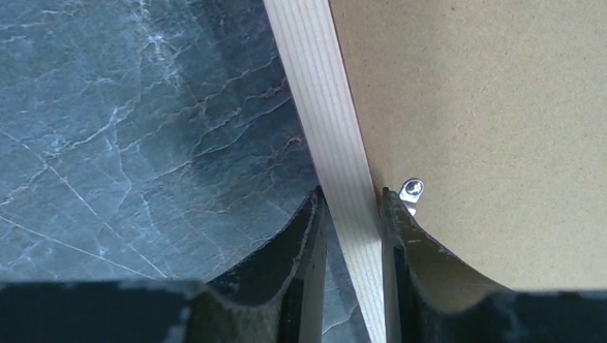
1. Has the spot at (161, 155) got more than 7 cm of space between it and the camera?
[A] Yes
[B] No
A
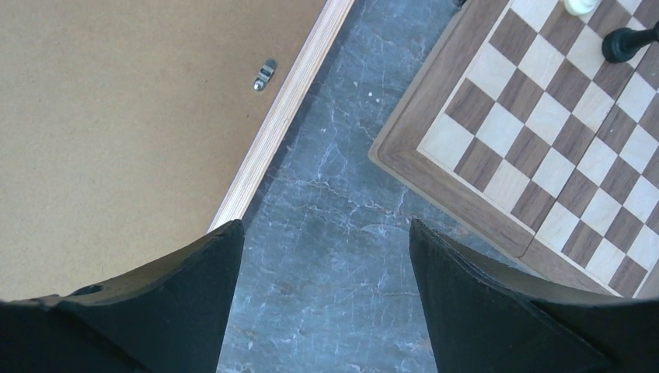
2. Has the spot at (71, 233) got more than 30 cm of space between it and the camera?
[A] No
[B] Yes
A
